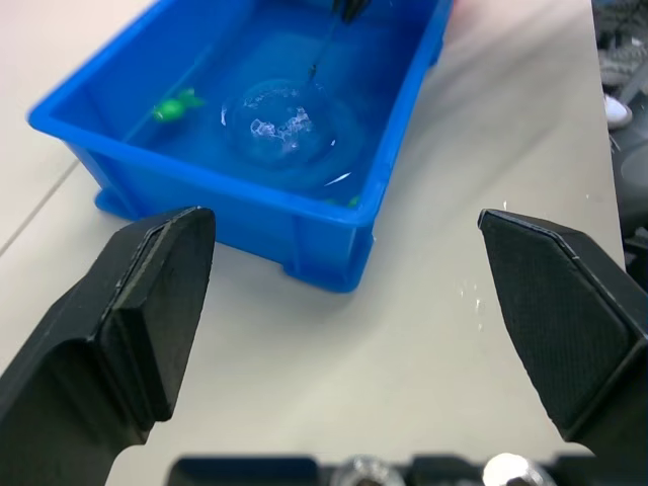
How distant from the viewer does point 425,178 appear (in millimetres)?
275

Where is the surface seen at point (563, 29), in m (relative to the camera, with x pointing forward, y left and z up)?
(0.378, -0.236, 0.210)

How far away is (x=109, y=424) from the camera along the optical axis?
0.199ft

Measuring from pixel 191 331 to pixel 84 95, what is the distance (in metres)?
0.211

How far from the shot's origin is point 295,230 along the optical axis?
195 millimetres

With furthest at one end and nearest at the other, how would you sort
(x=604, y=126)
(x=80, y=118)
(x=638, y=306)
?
1. (x=604, y=126)
2. (x=80, y=118)
3. (x=638, y=306)

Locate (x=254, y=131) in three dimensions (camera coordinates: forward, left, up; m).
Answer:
(0.267, 0.047, 0.076)

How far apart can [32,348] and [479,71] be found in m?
0.378

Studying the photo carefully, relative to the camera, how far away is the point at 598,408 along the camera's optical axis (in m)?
0.061

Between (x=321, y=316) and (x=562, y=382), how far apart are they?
0.532 feet

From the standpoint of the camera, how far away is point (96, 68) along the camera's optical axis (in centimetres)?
22.6

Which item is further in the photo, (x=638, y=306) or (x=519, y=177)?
(x=519, y=177)

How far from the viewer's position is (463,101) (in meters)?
0.320

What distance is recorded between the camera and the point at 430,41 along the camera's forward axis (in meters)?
0.248

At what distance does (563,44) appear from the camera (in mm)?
365

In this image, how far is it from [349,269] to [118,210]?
15.3 centimetres

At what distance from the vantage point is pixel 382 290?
23.0 centimetres

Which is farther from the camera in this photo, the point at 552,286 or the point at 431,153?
the point at 431,153

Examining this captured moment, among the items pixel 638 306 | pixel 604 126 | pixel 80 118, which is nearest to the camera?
pixel 638 306

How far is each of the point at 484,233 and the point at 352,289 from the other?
13.3 cm

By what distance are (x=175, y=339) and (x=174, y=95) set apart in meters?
0.258

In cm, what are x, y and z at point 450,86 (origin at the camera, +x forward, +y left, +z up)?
(32.9, -10.7, 13.3)

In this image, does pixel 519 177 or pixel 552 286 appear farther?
pixel 519 177
